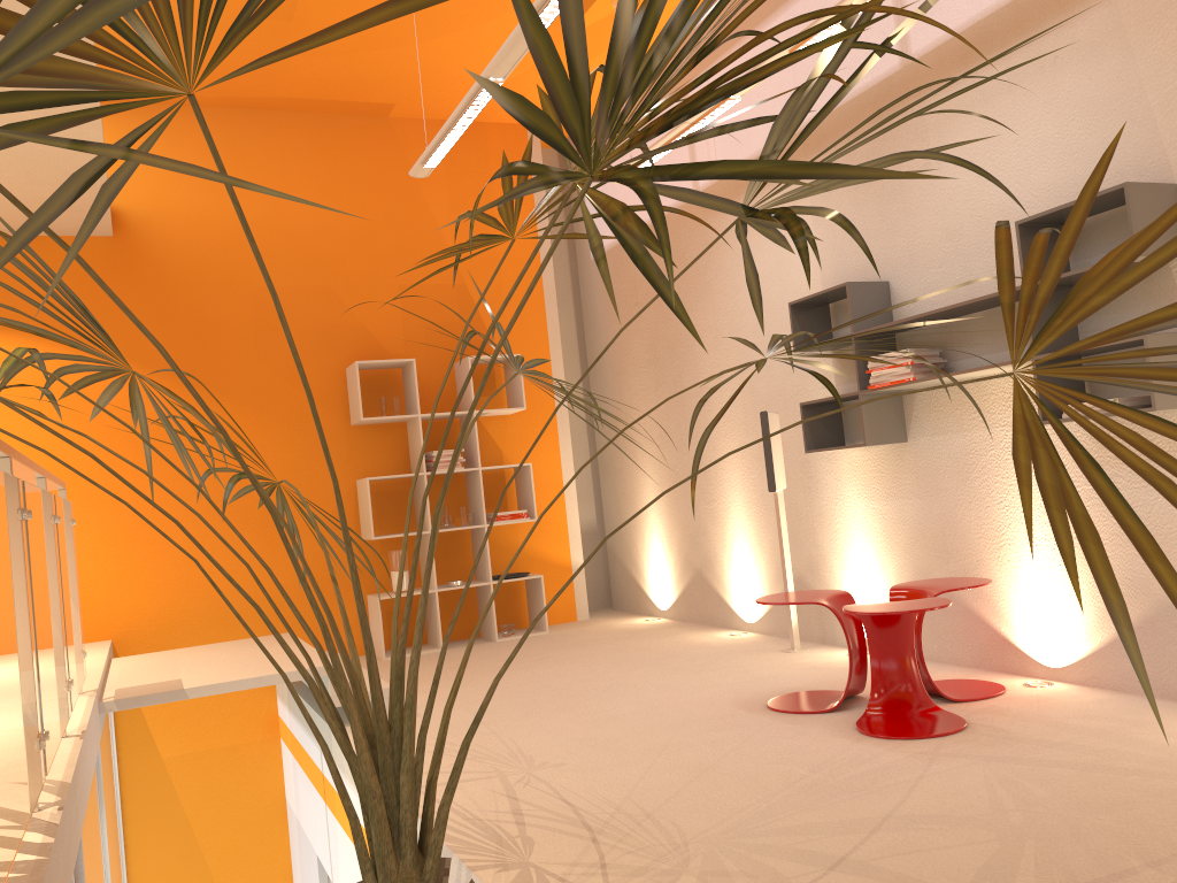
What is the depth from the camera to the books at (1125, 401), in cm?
372.5
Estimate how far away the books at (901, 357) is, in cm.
467.5
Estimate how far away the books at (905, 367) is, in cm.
466.9
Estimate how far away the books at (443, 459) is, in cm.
716.5
